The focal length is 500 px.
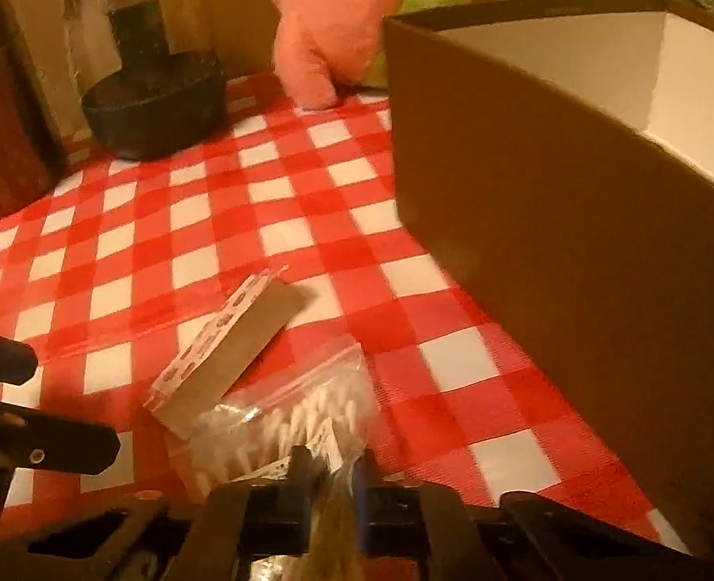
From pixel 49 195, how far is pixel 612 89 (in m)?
0.443

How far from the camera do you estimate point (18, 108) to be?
32.3cm

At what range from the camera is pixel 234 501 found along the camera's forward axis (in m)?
0.082

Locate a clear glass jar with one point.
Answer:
(152, 73)

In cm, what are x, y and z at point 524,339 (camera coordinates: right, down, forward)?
(7.2, 2.0, 20.8)

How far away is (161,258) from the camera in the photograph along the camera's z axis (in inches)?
11.19

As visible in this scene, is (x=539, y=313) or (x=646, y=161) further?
(x=539, y=313)

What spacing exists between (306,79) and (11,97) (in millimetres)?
242

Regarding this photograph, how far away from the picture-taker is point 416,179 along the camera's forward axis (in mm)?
241

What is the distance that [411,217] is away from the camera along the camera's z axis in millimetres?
264

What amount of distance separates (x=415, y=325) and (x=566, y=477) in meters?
0.096

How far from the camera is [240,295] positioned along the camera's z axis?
0.231 metres

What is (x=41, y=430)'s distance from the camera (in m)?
0.118

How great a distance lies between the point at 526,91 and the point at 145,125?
12.02 inches

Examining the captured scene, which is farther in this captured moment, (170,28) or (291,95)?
(291,95)

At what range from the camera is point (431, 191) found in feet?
0.762

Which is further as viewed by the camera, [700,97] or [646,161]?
[700,97]

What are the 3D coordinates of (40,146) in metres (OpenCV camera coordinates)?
(-0.264, -0.129, 0.356)
